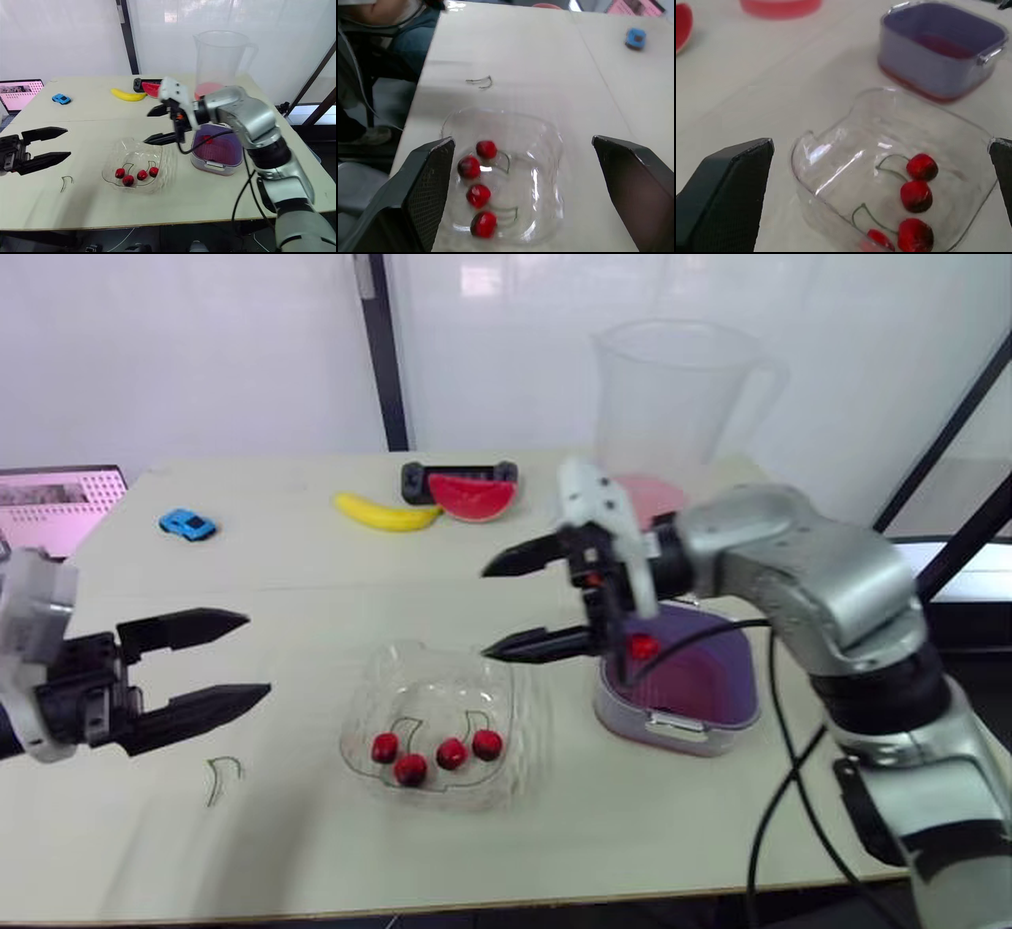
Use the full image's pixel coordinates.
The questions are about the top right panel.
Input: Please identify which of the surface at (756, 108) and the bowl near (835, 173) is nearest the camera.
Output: the bowl near (835, 173)
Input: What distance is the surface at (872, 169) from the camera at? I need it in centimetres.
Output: around 33 cm
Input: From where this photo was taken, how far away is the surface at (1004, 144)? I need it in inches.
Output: around 4 in
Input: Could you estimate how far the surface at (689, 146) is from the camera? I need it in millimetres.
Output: around 351 mm
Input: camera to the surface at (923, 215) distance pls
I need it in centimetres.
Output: around 29 cm
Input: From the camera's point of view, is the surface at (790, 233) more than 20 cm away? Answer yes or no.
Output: yes
